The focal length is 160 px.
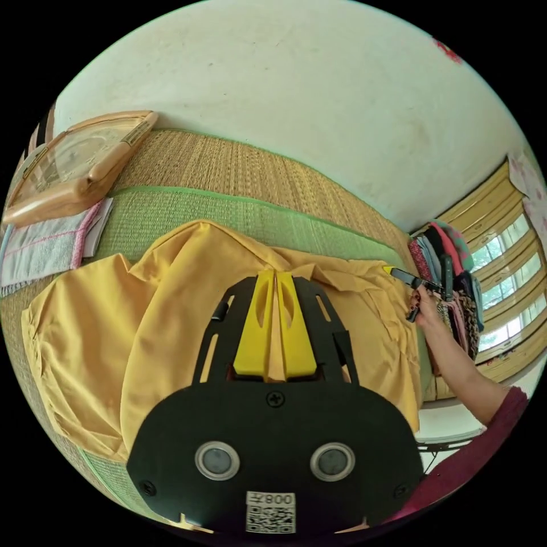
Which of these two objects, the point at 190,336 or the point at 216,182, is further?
the point at 216,182

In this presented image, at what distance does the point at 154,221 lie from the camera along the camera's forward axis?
196 mm

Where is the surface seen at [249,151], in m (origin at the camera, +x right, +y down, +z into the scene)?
(-0.074, -0.377, 0.385)

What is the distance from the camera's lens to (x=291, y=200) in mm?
371

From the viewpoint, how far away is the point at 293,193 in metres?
0.39

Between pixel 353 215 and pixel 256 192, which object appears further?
pixel 353 215

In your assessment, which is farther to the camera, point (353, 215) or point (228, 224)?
point (353, 215)

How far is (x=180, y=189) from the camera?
9.33 inches

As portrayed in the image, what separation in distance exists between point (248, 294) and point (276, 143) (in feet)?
1.86

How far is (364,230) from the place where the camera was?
54.3 cm

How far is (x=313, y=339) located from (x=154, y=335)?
0.15 metres

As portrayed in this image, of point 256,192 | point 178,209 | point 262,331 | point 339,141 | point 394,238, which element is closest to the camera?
point 262,331

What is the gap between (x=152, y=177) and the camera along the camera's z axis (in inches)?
8.49

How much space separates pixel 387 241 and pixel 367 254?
1.128 feet

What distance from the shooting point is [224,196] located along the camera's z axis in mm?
278

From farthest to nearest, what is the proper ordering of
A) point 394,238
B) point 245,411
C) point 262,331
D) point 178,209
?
point 394,238 > point 178,209 > point 262,331 > point 245,411

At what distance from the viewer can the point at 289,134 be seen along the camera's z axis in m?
0.40

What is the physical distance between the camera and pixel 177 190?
9.17 inches

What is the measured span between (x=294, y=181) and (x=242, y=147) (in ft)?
0.63

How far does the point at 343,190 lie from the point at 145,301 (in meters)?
0.76

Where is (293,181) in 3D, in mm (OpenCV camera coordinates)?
(55, -283, 418)

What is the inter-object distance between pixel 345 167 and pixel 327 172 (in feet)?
0.27

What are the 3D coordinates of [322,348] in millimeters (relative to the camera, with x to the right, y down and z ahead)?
(22, 33, 69)
